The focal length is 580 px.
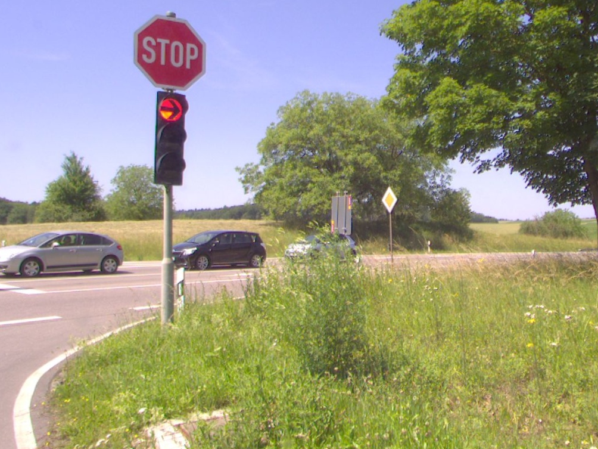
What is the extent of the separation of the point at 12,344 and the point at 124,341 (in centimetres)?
200

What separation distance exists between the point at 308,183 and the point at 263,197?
4.41 metres

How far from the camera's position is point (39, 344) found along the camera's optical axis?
876 centimetres

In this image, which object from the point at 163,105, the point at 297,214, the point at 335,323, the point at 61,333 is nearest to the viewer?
the point at 335,323

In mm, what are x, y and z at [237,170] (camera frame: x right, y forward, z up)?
(-5085, 51808, 4451)

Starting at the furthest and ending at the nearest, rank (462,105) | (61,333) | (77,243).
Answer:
(77,243)
(462,105)
(61,333)

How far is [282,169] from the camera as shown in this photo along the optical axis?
51.7 m

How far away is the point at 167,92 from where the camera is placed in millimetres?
7722

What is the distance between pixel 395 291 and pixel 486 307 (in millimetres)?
1330

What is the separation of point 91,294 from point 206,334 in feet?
28.2

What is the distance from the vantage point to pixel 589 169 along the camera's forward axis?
48.1 ft

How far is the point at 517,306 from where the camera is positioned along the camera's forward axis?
6.79m

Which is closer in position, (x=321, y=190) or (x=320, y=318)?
(x=320, y=318)

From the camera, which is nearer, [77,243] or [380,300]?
[380,300]

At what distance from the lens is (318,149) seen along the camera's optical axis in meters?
49.7

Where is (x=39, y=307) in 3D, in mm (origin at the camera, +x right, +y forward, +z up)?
(-5310, 12901, -1647)

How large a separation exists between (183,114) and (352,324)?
3.80 m

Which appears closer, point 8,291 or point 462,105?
point 462,105

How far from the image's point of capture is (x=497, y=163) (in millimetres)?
13372

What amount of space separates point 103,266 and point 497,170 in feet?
47.0

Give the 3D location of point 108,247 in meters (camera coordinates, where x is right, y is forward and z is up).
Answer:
(-6.68, 21.89, -0.80)

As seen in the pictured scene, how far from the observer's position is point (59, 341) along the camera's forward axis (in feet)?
29.5

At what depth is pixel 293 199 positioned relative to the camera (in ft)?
157
